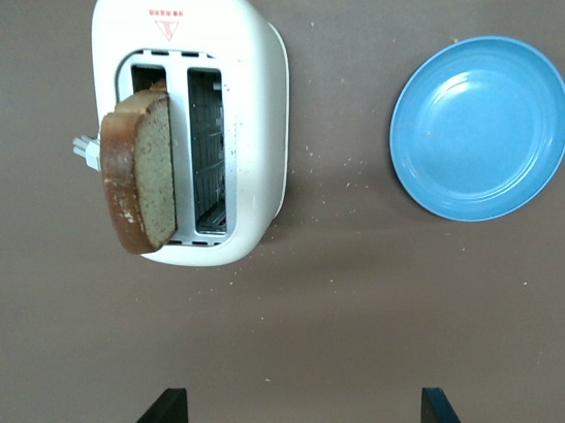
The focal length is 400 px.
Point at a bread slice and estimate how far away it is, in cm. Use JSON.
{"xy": [135, 132], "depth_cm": 24.3}
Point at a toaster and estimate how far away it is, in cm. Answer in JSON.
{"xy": [220, 58], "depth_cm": 29.1}
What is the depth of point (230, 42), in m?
0.287
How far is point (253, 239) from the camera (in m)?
0.346
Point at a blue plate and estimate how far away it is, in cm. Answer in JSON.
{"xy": [479, 133], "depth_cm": 45.8}
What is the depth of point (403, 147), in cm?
45.7
